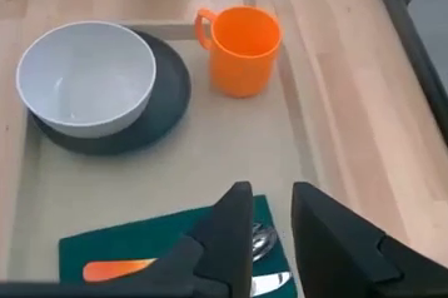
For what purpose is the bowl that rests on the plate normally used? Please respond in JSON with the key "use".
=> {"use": "holding or serving food"}
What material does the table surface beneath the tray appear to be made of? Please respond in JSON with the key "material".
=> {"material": "wood"}
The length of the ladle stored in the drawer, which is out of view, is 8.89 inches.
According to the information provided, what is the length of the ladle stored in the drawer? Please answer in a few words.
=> 8.89 inches
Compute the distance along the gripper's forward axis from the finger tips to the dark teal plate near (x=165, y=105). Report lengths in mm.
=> 393 mm.
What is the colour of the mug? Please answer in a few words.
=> Bright orange
